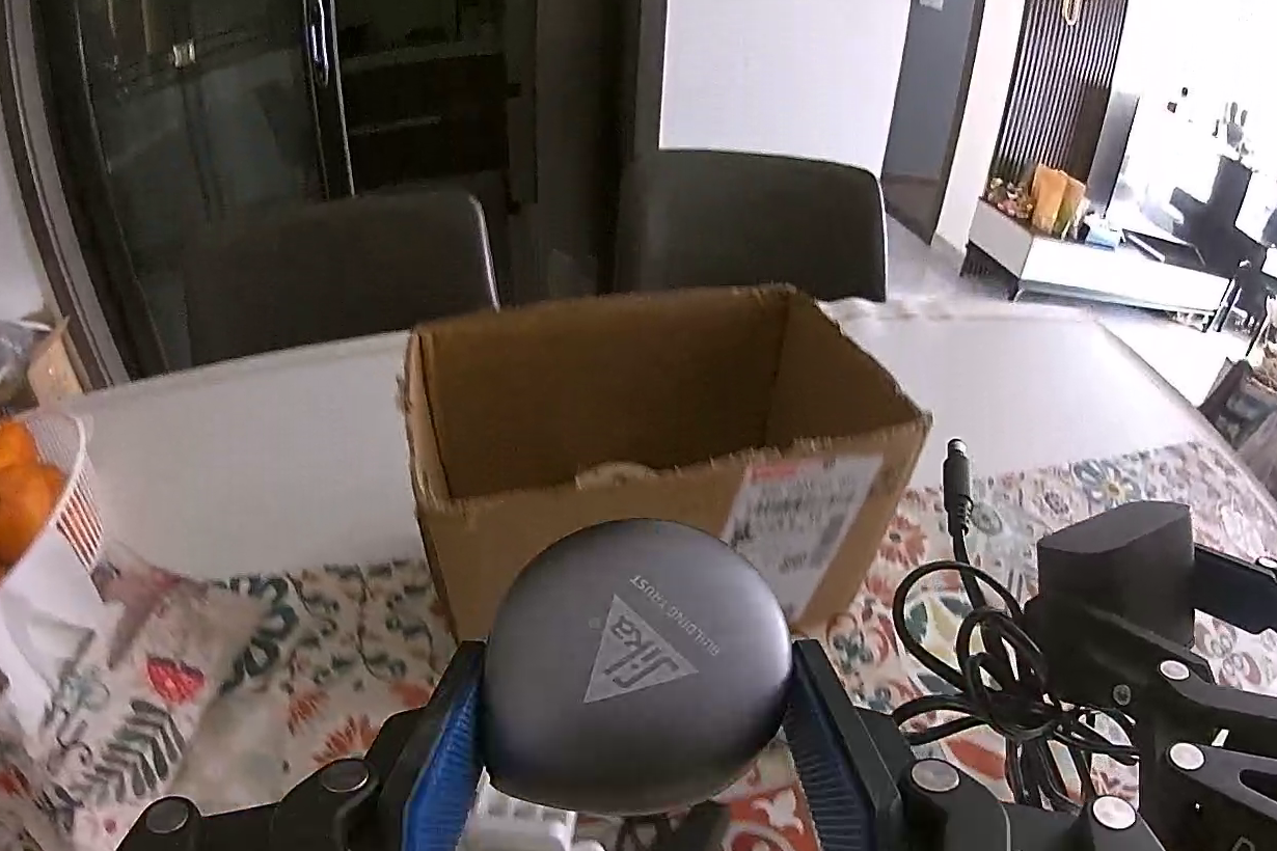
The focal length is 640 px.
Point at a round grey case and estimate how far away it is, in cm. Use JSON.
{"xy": [635, 661], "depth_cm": 10.0}
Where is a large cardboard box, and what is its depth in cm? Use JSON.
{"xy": [728, 413], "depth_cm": 43.2}
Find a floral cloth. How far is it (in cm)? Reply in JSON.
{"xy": [347, 648], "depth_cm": 35.5}
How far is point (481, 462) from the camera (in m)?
0.402
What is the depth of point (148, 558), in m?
0.387
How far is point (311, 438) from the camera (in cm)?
49.0
